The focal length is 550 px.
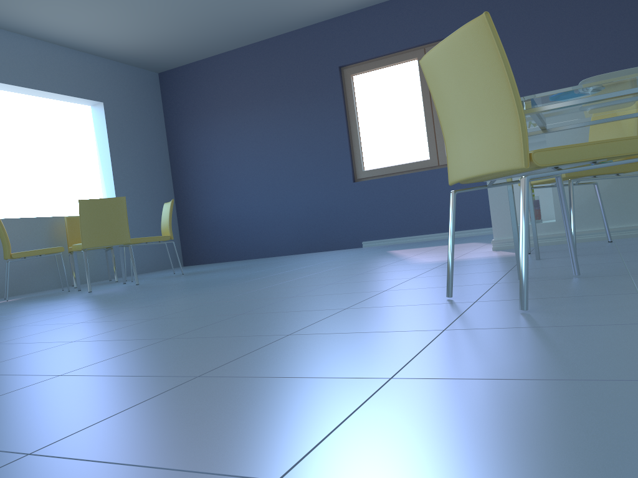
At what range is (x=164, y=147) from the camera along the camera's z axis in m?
7.02

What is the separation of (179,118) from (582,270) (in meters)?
5.97

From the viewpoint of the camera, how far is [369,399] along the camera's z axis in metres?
0.78

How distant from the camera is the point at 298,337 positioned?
132 cm

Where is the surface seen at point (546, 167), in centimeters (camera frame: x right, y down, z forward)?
(55, -17, 135)

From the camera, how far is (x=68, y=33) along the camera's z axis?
548cm

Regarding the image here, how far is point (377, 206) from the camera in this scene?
5.88 metres

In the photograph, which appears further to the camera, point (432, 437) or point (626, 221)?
point (626, 221)

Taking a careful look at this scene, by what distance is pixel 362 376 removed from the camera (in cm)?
91

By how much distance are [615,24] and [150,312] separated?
4.67 metres

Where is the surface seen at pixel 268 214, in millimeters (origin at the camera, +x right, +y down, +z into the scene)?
(-589, -289, 6487)

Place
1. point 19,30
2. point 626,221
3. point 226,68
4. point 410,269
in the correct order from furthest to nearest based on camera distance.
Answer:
point 226,68, point 19,30, point 626,221, point 410,269

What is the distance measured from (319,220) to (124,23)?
2.81 metres

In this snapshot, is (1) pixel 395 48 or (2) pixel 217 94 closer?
(1) pixel 395 48

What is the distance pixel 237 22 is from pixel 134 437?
18.5 feet

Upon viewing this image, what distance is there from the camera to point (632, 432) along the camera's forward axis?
0.57 metres

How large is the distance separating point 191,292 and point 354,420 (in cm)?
237

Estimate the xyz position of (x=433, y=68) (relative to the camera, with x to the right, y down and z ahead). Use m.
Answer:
(0.31, -0.47, 1.52)

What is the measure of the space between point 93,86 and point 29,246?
1.99 meters

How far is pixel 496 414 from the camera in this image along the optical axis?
67 centimetres

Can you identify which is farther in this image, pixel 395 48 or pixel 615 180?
pixel 395 48

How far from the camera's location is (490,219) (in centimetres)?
538

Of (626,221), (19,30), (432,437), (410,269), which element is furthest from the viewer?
(19,30)
